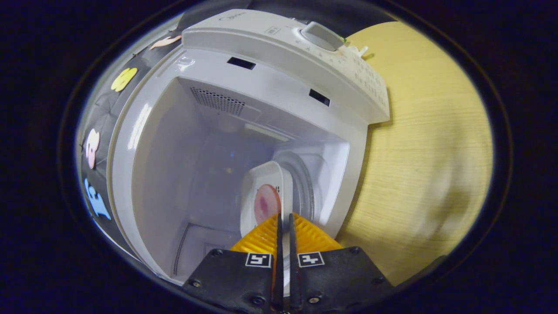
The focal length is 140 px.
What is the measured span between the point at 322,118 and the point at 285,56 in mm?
70

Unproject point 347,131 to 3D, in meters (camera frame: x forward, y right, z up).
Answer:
(0.131, 0.070, 0.034)

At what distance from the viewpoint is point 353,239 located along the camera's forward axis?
0.131 meters

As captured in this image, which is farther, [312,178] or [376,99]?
[312,178]

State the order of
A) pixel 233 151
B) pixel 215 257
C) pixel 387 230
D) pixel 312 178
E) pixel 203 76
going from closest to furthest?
pixel 215 257 < pixel 203 76 < pixel 387 230 < pixel 312 178 < pixel 233 151

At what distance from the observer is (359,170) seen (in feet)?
0.471

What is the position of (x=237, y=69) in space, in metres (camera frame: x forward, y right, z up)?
(0.085, -0.034, 0.081)

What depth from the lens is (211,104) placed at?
122 millimetres

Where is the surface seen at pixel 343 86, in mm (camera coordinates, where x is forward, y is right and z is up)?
(98, 56, 73)

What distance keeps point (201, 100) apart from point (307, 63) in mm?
107

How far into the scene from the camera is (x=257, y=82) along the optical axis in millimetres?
93

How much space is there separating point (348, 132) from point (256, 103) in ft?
0.318

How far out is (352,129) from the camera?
0.134 meters

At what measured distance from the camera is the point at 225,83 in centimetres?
8.4

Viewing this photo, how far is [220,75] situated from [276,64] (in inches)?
1.82

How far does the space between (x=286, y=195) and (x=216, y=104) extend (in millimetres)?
132

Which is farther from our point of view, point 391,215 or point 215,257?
point 391,215

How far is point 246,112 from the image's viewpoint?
0.425 feet

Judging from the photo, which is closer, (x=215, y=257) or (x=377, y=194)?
(x=215, y=257)

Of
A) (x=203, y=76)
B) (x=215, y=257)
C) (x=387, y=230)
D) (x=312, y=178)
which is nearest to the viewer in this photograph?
(x=215, y=257)

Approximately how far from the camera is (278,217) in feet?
0.428

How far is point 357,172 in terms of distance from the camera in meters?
0.142

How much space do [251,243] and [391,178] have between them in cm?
15.7
